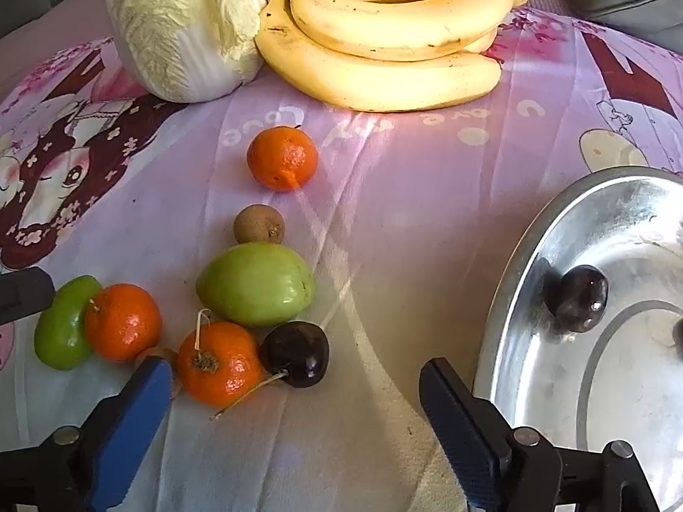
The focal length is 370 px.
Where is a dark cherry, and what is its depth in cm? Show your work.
Position in the image: (293, 349)
Edges: (267, 335), (327, 368)
Apparent span = √((327 - 267)² + (368 - 335)²) = 68 px
True span ≈ 2.8 cm
Distance from the camera = focal length · true span / apparent span = 370 · 2.8 / 68 = 15.2 cm
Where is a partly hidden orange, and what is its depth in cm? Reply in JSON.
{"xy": [123, 318], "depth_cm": 15.9}
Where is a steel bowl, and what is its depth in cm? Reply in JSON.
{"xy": [581, 397], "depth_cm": 11.8}
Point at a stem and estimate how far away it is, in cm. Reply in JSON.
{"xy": [277, 376], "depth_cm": 14.2}
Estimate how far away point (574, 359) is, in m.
0.127
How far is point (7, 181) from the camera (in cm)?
29.3
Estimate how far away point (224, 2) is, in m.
0.161
